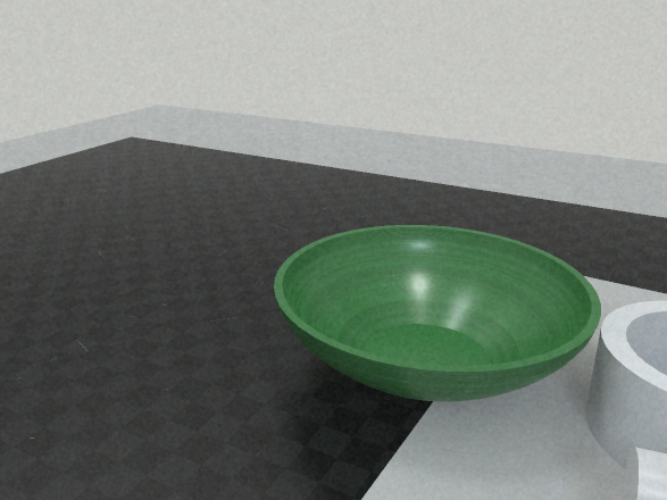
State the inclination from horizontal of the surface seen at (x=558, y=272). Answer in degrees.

74 deg

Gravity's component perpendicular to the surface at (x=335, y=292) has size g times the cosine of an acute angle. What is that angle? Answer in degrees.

43 deg

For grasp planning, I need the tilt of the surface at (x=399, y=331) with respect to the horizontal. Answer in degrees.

1 deg

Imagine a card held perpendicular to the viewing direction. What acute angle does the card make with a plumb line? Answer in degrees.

23 deg

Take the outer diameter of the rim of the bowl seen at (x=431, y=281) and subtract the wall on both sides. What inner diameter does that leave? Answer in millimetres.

164 millimeters

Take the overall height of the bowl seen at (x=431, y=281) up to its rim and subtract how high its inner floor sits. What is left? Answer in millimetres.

48 millimeters

